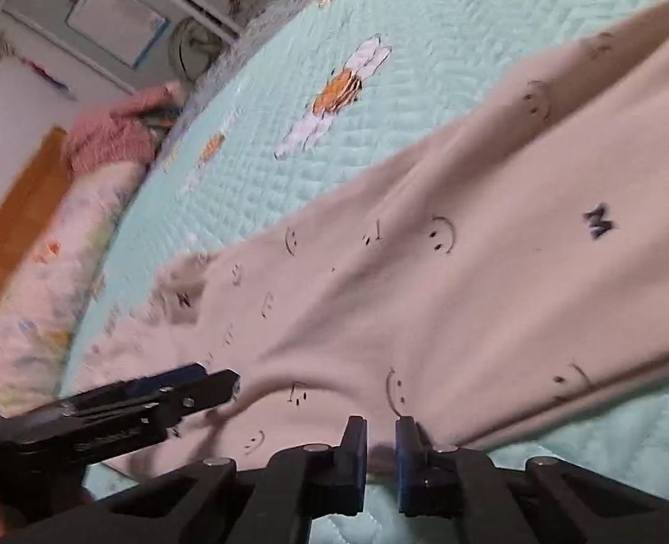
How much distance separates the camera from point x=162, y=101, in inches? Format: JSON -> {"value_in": 63.6}
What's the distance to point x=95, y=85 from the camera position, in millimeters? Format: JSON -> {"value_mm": 2388}
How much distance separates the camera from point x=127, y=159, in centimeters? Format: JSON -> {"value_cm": 145.2}
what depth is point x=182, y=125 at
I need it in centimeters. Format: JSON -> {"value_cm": 140.5}
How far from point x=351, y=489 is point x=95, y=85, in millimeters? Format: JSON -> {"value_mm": 3009}
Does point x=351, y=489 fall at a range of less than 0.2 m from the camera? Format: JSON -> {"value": true}
